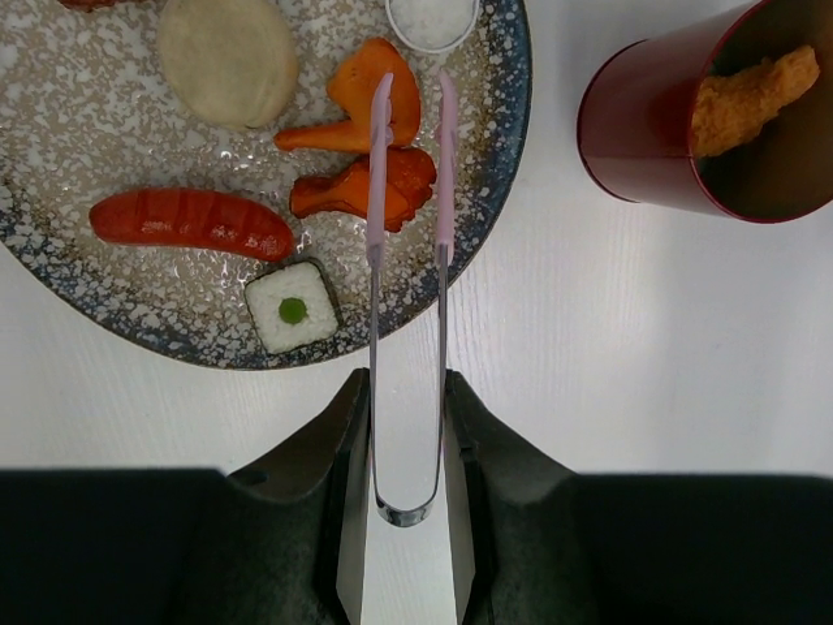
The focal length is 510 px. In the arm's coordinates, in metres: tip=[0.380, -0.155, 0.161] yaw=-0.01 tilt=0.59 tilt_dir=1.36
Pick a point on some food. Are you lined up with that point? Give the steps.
Food: at (227, 51)
Where the gripper would land: (381, 282)
Error right in the image: about -0.066 m
Error up in the image: about 0.106 m
Image right, in the arm's axes = (cos(yaw), sin(yaw)) = (cos(-0.01), sin(-0.01)) = (1.000, -0.010)
Image up, in the arm's axes = (-sin(yaw), cos(yaw)) = (0.010, 1.000)
Move = error right * image right + error up * image up = -0.066 * (1.000, -0.010) + 0.106 * (0.010, 1.000) = (-0.065, 0.107) m
New position = tip + move = (0.380, -0.155) + (-0.065, 0.107) = (0.315, -0.048) m
Length of the move = sqrt((-0.065)^2 + 0.107^2) = 0.125 m
Lined up (within 0.02 m)? 0.125 >= 0.02, so no
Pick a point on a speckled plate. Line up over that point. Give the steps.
Speckled plate: at (94, 124)
Where the gripper would land: (381, 282)
Error right in the image: about -0.138 m
Error up in the image: about 0.079 m
Image right, in the arm's axes = (cos(yaw), sin(yaw)) = (cos(-0.01), sin(-0.01)) = (1.000, -0.010)
Image up, in the arm's axes = (-sin(yaw), cos(yaw)) = (0.010, 1.000)
Move = error right * image right + error up * image up = -0.138 * (1.000, -0.010) + 0.079 * (0.010, 1.000) = (-0.137, 0.080) m
New position = tip + move = (0.380, -0.155) + (-0.137, 0.080) = (0.243, -0.075) m
Length of the move = sqrt((-0.137)^2 + 0.080^2) = 0.159 m
Lined up to begin with (within 0.02 m)? 0.159 >= 0.02, so no
